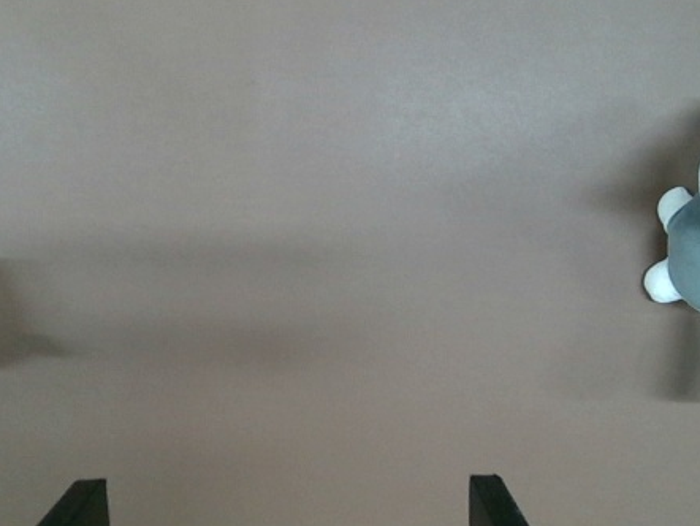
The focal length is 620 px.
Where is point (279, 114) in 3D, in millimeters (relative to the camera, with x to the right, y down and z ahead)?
(-70, -146, 603)

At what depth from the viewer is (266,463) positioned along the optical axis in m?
0.658

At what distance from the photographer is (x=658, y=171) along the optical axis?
1.968ft

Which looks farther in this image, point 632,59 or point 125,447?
point 125,447

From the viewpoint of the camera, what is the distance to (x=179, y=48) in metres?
0.595

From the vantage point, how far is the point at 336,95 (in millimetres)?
599

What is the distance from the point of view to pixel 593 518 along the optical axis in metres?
0.656

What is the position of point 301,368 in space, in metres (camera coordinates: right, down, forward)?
(-0.051, 0.110, 0.641)

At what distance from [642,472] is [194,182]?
0.553m

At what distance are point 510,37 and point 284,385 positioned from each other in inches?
16.28

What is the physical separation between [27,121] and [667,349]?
688mm

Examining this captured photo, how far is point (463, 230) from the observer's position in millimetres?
615

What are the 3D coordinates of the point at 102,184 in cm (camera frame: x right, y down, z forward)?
(-25.3, -8.0, 61.7)

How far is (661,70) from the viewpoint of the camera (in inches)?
23.05

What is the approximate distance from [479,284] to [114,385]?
0.399m

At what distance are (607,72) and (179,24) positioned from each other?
414mm

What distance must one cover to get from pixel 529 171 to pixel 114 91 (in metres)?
0.418

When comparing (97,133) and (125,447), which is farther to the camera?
(125,447)

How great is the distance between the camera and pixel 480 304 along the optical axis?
62.5 cm

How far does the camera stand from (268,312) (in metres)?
0.633

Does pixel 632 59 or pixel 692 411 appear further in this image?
pixel 692 411
